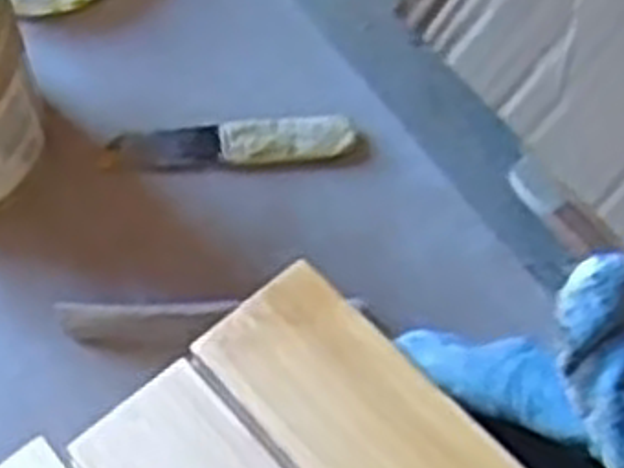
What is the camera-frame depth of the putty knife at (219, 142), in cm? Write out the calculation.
Edges: (106, 153), (364, 137)
Physical size parallel to the image plane ≈ 10.6 cm
Size in pixels = √((364 − 106)² + (153 − 137)²) = 258 px
Focal length ≈ 1340 px
Depth = focal length × physical size ÷ size in pixels = 1340 × 10.6 ÷ 258 = 55.1 cm
